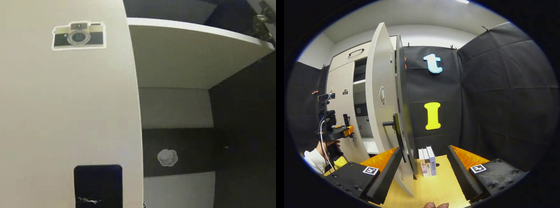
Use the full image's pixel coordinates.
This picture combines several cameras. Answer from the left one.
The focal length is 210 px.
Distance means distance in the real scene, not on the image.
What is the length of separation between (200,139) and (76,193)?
1.395ft

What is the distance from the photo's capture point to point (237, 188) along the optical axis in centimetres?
36.6

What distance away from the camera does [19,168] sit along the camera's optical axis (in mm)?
134

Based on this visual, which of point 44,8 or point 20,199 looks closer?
point 20,199

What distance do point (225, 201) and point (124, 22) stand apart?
0.455 meters

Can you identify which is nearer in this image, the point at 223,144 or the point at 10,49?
the point at 10,49

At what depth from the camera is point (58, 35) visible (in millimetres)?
178

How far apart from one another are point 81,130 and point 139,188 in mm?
70

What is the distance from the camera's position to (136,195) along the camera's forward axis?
5.67 inches

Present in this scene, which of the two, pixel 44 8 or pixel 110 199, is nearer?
pixel 110 199

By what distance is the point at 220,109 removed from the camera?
46.2 centimetres

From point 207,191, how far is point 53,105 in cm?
45.9

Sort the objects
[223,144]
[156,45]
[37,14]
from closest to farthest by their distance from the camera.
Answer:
[37,14]
[156,45]
[223,144]

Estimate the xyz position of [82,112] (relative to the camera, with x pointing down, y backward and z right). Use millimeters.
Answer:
(7, -158, -44)

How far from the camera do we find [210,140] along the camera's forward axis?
1.600 ft

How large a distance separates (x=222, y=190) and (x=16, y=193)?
1.473ft

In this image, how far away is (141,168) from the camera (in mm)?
152

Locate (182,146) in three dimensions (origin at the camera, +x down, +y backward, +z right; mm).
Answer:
(108, -468, 109)

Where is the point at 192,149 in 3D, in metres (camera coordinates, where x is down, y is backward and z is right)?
(0.118, -0.472, 0.138)

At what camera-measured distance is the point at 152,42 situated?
28.9 cm

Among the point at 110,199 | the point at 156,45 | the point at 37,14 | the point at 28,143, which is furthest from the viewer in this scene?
the point at 156,45

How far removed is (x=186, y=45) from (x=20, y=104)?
9.99 inches

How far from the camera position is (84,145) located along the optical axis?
0.151 metres
